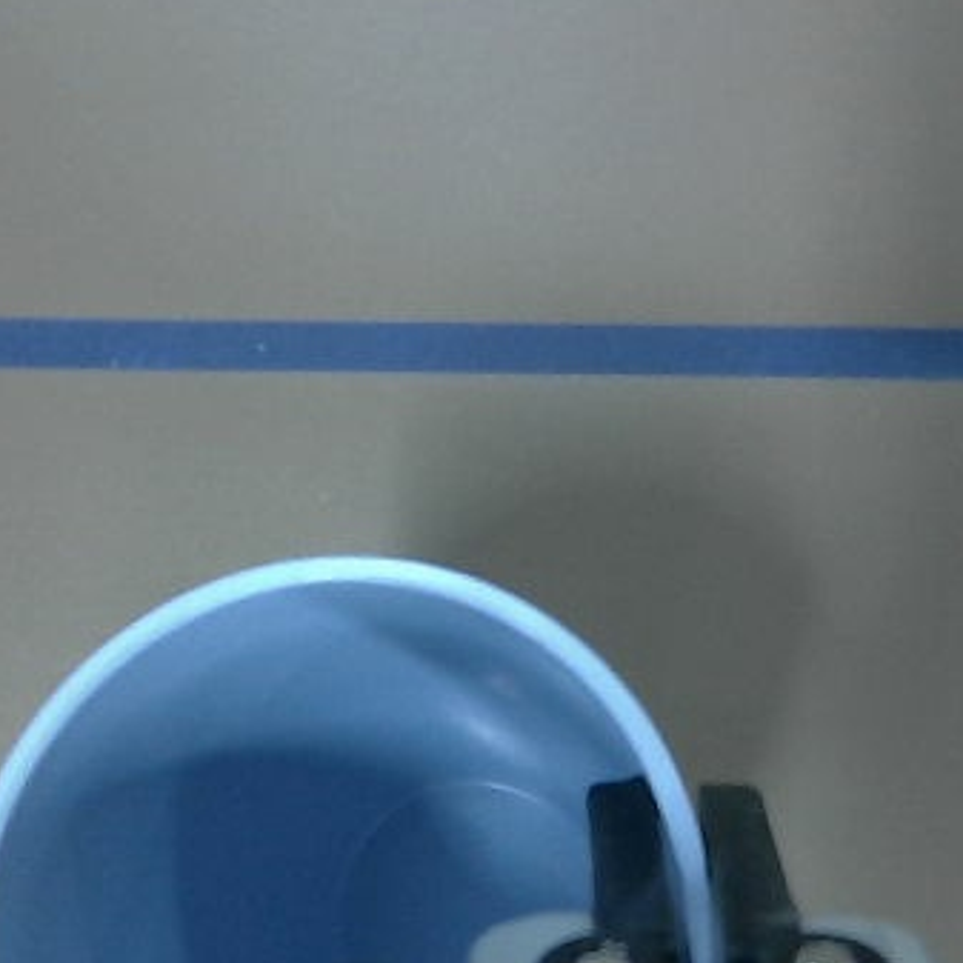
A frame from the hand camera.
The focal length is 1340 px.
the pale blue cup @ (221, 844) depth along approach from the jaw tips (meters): 0.026
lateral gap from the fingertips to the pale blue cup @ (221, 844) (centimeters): left by 6.3
